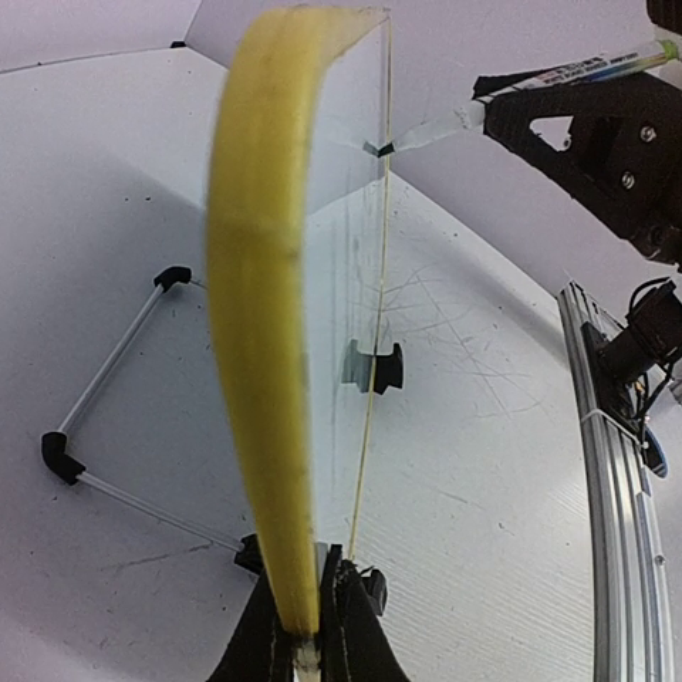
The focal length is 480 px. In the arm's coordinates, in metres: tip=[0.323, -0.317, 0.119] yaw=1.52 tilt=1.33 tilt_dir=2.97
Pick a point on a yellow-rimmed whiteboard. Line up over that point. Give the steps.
Yellow-rimmed whiteboard: pixel (290, 245)
Going straight down, the gripper lands at: (181, 653)
Gap right in the image ≈ -0.040 m (measured in the arm's xy plane; from this camera angle, the point appears right of the landing spot)
Gap up in the image ≈ -0.008 m (measured in the arm's xy plane; from this camera angle, the point appears above the landing spot)
Image right, in the arm's axes = (cos(yaw), sin(yaw)) = (cos(1.52), sin(1.52)) = (0.051, 0.999)
Image up, in the arm's axes = (-sin(yaw), cos(yaw)) = (-0.999, 0.051)
Move = gap right · image right + gap up · image up = -0.040 · (0.051, 0.999) + (-0.008) · (-0.999, 0.051) = (0.006, -0.040) m
New position = tip + move = (0.323, -0.317) + (0.006, -0.040) = (0.329, -0.357) m
Length of the move = √(0.006² + (-0.040)²) = 0.040 m
Lined up before moving (within 0.02 m)? 0.040 ≥ 0.02, so no
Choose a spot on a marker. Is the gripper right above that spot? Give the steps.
Marker: pixel (605, 67)
Going straight down, the gripper lands at: (181, 653)
Gap right in the image ≈ 0.061 m
Gap up in the image ≈ 0.137 m
Image right, in the arm's axes = (cos(yaw), sin(yaw)) = (cos(1.52), sin(1.52)) = (0.051, 0.999)
Image up, in the arm's axes = (-sin(yaw), cos(yaw)) = (-0.999, 0.051)
Move = gap right · image right + gap up · image up = 0.061 · (0.051, 0.999) + 0.137 · (-0.999, 0.051) = (-0.134, 0.068) m
New position = tip + move = (0.323, -0.317) + (-0.134, 0.068) = (0.189, -0.249) m
Length of the move = √((-0.134)² + 0.068²) = 0.150 m
Lined up (within 0.02 m)? 0.150 ≥ 0.02, so no
